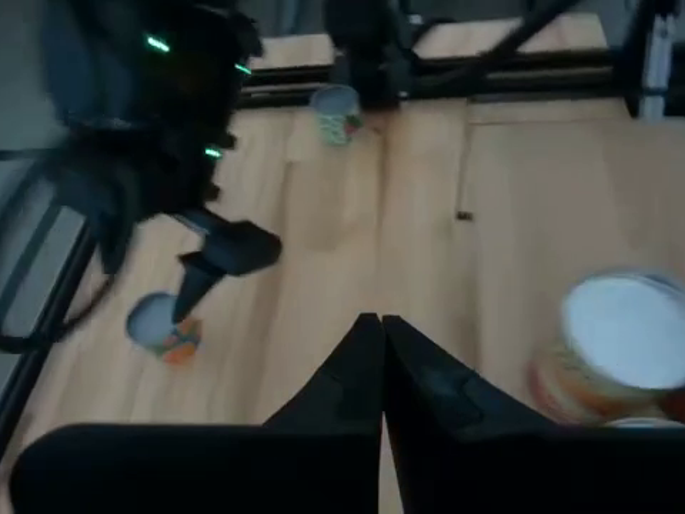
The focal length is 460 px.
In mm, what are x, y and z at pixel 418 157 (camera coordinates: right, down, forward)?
(106, -138, 645)

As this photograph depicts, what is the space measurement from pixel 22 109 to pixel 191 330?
8.391 feet

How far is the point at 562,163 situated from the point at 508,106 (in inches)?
11.56

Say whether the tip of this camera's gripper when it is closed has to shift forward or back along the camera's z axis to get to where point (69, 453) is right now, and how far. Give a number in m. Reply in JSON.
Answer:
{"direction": "back", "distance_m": 0.075}

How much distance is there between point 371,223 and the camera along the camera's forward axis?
0.60m

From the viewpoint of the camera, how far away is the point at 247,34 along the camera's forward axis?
0.31 metres

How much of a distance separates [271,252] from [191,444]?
0.29 m

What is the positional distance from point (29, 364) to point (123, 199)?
0.40 metres

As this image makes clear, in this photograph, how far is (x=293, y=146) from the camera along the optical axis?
0.69 metres

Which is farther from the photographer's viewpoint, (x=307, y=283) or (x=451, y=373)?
(x=307, y=283)

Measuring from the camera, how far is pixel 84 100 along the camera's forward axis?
0.759ft

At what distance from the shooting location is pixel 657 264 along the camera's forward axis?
1.156ft

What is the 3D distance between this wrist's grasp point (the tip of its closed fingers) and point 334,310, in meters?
0.43

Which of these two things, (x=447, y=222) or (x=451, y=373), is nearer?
(x=451, y=373)

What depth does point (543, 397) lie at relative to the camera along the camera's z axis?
292 millimetres

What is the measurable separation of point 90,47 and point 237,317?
0.38 m

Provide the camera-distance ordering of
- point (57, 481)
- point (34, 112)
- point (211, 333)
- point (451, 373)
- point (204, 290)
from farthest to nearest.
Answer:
point (34, 112) → point (211, 333) → point (204, 290) → point (451, 373) → point (57, 481)

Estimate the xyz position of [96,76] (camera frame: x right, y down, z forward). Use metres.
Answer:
(-0.120, -0.088, 0.225)

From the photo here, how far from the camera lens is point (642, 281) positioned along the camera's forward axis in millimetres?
249

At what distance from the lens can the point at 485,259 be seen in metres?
0.38

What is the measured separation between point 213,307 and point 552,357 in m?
0.41

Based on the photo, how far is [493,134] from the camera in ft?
1.46

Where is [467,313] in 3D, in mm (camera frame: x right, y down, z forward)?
(139, 63, 511)

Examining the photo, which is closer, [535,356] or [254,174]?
[535,356]

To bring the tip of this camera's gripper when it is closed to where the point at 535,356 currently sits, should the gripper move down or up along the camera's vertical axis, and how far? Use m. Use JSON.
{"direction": "down", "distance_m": 0.046}

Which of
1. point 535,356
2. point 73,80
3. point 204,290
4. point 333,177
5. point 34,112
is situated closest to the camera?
point 73,80

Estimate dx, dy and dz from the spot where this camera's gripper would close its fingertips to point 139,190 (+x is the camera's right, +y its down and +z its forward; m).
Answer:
(-0.133, -0.060, 0.168)
